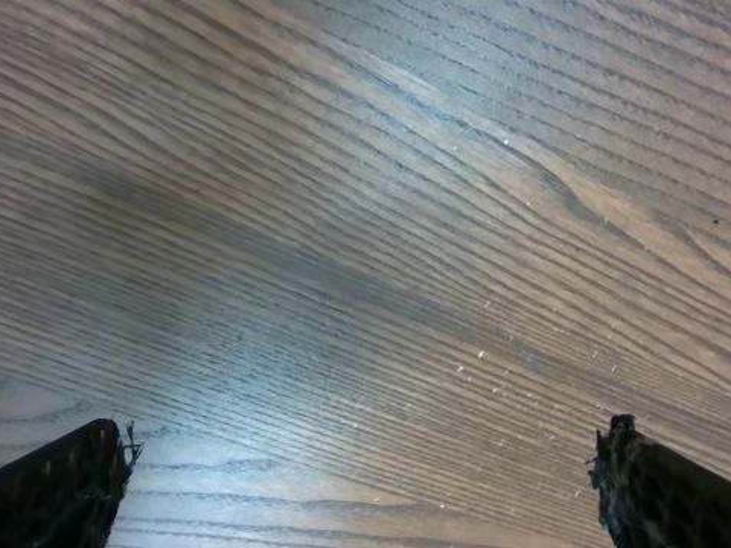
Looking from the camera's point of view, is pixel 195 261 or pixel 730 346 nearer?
pixel 195 261

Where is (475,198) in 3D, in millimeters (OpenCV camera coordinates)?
(42, -29, 190)

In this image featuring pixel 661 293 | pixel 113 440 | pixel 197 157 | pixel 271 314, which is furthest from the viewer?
pixel 661 293

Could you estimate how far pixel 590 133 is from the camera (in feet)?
0.618

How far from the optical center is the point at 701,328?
0.223 m

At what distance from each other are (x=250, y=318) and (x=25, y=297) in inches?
3.18

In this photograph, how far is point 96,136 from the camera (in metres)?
0.166

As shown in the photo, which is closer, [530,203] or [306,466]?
[530,203]

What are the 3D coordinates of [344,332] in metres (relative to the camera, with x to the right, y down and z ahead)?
(-0.008, 0.024, 0.200)

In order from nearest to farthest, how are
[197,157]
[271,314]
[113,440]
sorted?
1. [113,440]
2. [197,157]
3. [271,314]

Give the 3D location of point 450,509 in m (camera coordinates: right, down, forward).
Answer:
(0.041, 0.113, 0.236)

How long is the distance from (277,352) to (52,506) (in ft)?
0.406

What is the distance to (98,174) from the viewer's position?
0.170 metres

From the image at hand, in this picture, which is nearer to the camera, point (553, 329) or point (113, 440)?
point (113, 440)

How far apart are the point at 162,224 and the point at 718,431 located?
0.276 m

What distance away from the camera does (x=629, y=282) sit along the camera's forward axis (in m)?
0.211

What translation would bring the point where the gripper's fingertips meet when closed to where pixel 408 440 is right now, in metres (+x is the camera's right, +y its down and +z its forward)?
(0.020, 0.041, 0.125)

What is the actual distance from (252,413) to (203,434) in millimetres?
22

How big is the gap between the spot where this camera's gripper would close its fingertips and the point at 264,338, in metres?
0.109

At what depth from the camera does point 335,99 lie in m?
0.173

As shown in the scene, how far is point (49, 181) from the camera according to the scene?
0.552 feet

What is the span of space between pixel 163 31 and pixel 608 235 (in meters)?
0.182

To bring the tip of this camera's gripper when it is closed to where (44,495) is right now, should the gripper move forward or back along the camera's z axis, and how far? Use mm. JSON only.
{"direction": "back", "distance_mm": 21}

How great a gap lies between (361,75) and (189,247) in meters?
0.087

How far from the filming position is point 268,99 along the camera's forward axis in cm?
17.0

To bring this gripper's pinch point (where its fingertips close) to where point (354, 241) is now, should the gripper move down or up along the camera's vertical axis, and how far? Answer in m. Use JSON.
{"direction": "up", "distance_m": 0.046}

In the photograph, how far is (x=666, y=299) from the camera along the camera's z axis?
216mm
